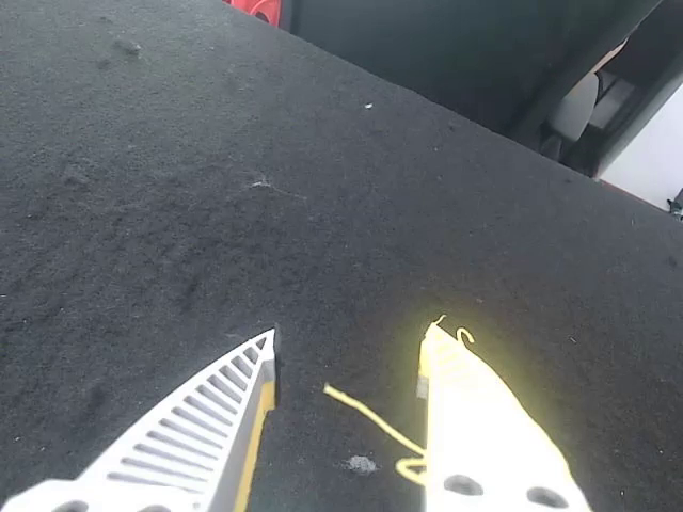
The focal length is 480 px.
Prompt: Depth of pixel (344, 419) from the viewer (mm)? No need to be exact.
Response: 246

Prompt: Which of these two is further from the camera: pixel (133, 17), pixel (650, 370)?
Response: pixel (133, 17)

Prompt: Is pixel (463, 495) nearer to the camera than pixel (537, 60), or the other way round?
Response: pixel (463, 495)

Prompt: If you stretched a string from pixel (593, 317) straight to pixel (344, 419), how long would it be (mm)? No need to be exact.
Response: 203

